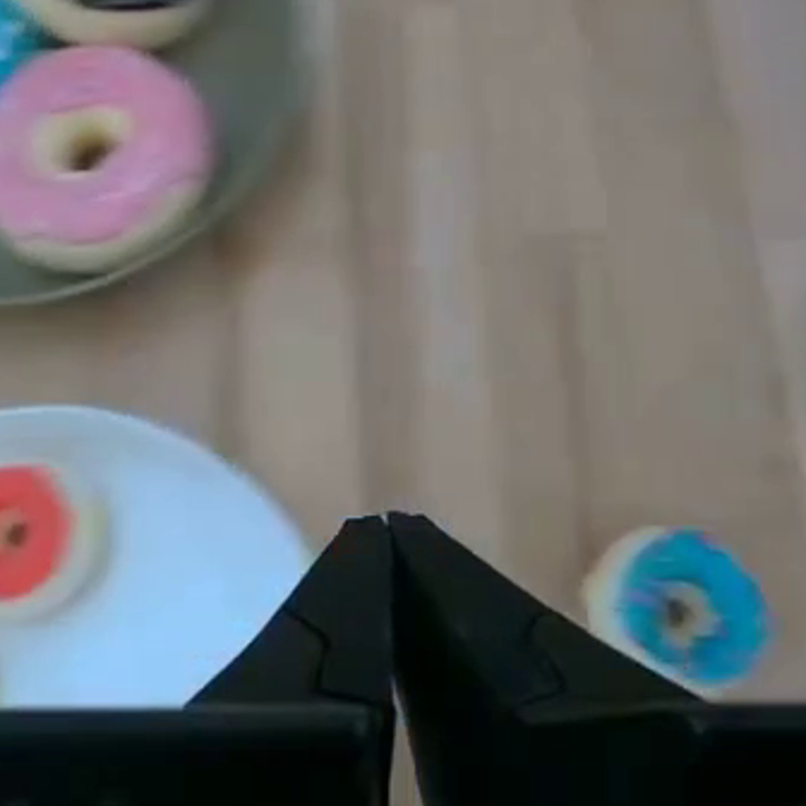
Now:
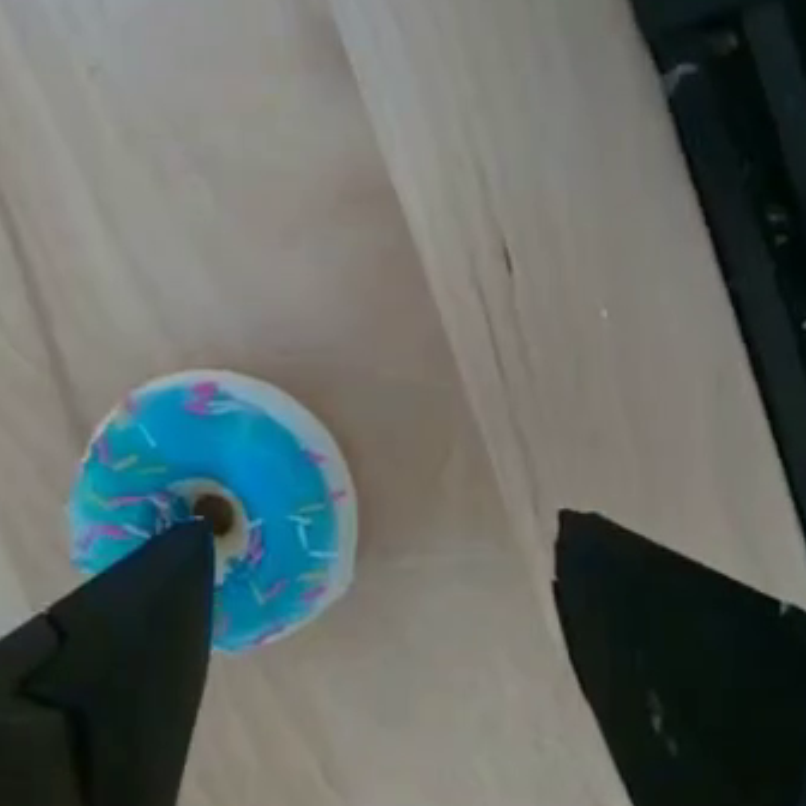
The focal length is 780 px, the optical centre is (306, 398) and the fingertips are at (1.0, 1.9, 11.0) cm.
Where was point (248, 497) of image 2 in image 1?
[721, 601]
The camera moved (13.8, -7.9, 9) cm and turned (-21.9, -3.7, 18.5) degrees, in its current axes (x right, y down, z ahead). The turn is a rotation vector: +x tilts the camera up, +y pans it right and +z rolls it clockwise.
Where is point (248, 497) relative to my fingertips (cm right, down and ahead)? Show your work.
Match in image 1: (721, 601)
Lens distortion: small
Without the rotation = (721, 601) rotated by (21.9, 3.7, -18.5) degrees = (787, 148)
Shift in x = 787 - 248 = 539 px
Pixels from centre = 787 - 306 = 481 px
Depth = (focal length × move right - pixels from centre × move ahead) / shift = (780 × 13.8 - 481 × 9) / 539 = (10764 - 4329) / 539 = 6435 / 539 = 11.9 cm
Right of the camera = (x - centre x) × depth / focal length = (248 - 306) × 11.9 / 780 = -0.9 cm
Down from the camera = (y - centre y) × depth / focal length = (497 - 398) × 11.9 / 780 = 1.5 cm
From the fingertips = (right, down, depth) - fingertips = (-0.9, 1.5, 11.9) - (1.0, 1.9, 11.0) = (-1.9, -0.4, 0.9) cm
Is that point where the fingertips would close? maybe
